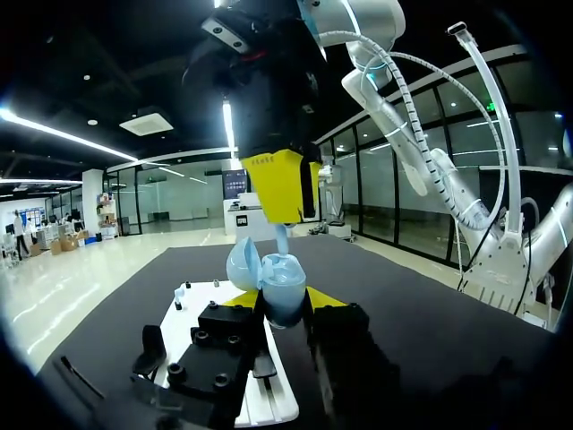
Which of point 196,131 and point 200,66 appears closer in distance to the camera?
point 200,66

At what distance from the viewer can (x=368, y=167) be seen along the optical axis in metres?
3.08

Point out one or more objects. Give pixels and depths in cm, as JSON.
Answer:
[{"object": "open earbud case", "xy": [285, 279], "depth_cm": 10.2}]

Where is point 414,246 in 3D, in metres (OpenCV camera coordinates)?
(1.691, 0.389, 2.142)

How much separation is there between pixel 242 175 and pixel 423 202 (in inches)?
124.78

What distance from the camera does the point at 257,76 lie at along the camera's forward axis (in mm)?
80

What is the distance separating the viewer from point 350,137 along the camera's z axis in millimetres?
3426

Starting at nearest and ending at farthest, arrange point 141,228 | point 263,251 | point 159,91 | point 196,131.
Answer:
point 263,251
point 159,91
point 196,131
point 141,228

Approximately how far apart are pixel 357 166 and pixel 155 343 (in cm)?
368.7

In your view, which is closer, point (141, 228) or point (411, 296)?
point (411, 296)

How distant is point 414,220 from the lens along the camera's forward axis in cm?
217.7

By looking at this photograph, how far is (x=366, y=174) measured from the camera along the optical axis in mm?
3154

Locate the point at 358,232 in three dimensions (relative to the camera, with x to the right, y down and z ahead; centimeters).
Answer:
(130.7, 27.1, 340.9)

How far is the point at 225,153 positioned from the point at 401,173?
4.01 meters

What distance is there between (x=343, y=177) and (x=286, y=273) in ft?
10.38

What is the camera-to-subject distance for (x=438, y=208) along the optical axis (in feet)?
5.80

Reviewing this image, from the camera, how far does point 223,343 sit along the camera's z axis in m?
0.06

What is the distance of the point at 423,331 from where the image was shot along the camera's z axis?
6.30 inches
